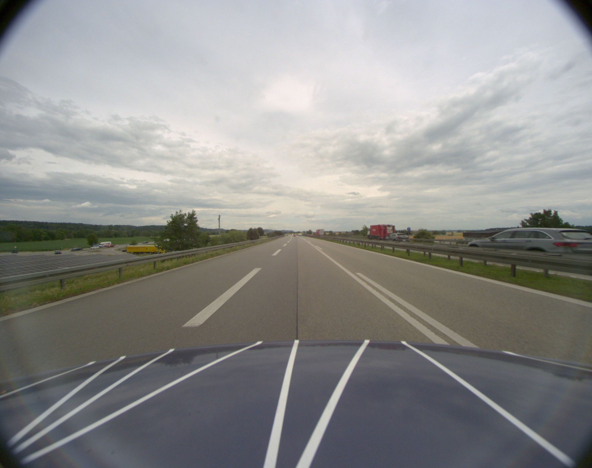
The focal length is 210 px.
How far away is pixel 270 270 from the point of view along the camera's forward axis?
952 centimetres

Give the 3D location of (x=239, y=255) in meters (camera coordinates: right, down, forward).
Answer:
(-4.73, 1.58, 17.03)

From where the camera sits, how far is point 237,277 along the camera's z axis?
8.26 m

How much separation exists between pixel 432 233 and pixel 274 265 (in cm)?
6987

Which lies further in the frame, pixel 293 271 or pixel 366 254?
pixel 366 254

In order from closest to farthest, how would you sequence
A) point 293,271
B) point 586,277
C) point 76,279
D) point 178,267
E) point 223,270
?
point 586,277 < point 76,279 < point 293,271 < point 223,270 < point 178,267

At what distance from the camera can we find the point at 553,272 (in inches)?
196

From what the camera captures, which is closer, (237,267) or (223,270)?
(223,270)

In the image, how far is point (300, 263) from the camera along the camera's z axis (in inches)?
456

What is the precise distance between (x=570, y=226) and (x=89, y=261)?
362 feet

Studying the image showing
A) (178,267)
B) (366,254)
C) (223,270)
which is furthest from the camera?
(366,254)

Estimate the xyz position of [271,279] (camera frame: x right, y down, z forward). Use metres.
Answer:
(-0.93, 1.59, 7.62)

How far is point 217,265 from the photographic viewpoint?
469 inches

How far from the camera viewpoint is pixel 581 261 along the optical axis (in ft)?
19.0

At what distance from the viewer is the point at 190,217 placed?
2486 cm

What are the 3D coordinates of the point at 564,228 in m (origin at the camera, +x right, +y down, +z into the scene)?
(53.15, -1.53, 41.35)

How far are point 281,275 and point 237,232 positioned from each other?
3600 cm

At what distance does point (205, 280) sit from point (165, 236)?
20.3m

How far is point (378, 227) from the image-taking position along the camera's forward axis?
147 ft

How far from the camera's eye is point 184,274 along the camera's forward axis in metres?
9.17

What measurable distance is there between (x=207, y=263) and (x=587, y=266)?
49.7 feet

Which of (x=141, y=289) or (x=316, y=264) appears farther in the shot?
(x=316, y=264)

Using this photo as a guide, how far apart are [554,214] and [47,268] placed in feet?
353
